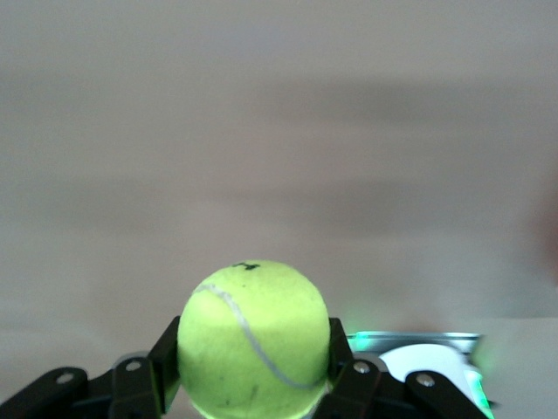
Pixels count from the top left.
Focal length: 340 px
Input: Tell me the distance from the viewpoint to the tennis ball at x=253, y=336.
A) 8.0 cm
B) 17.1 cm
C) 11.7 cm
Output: C
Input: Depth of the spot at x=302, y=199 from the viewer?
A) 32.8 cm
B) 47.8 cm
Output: A
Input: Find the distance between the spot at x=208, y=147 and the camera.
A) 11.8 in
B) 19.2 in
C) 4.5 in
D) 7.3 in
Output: A
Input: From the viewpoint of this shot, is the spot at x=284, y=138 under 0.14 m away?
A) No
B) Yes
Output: A
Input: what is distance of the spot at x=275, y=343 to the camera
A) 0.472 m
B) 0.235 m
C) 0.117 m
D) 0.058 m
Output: C
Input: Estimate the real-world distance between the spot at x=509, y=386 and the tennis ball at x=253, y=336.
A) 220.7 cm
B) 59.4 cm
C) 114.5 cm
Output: B
